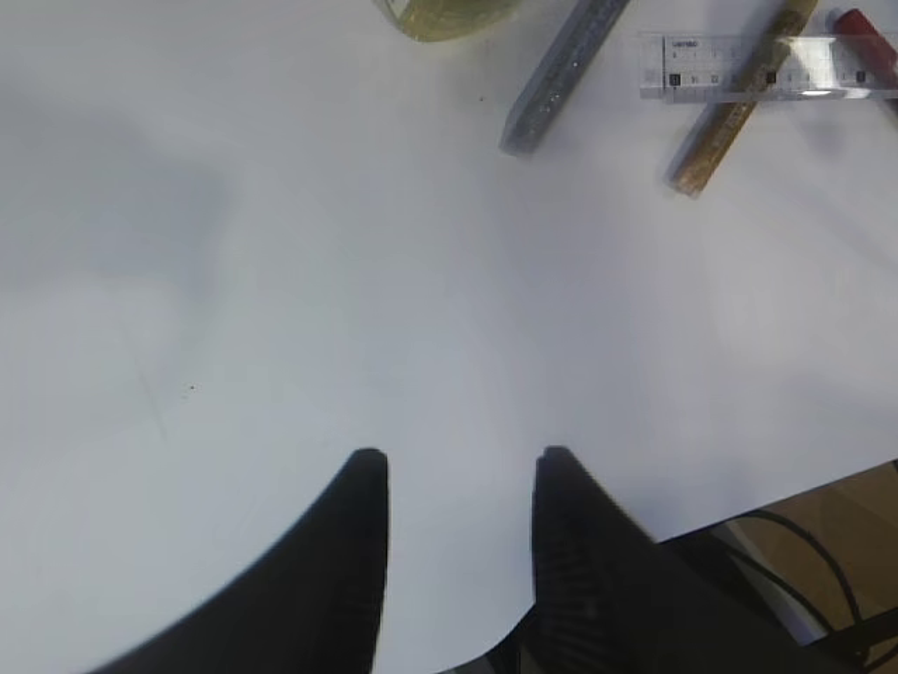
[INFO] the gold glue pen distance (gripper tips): 28 centimetres
